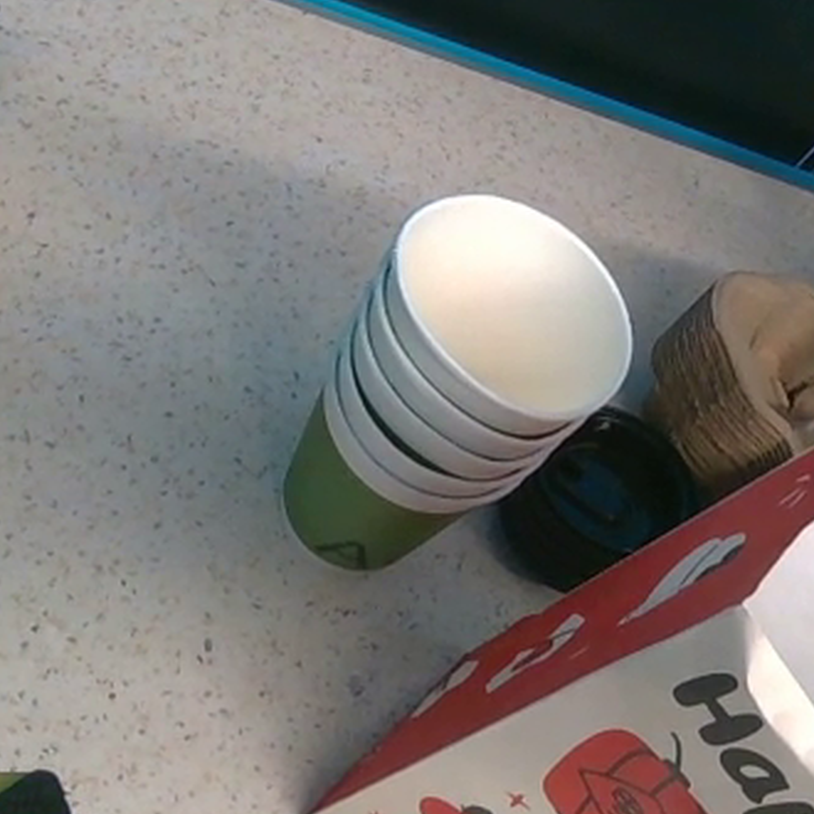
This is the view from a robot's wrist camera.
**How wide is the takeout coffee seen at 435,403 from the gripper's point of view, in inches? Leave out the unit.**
3.2

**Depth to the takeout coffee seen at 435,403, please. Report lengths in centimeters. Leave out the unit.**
30.2

